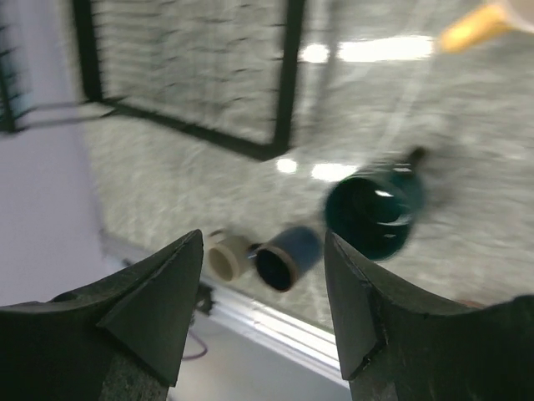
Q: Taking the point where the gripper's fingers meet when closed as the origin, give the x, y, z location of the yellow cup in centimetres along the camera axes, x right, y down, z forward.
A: (14.4, -13.1, 5.4)
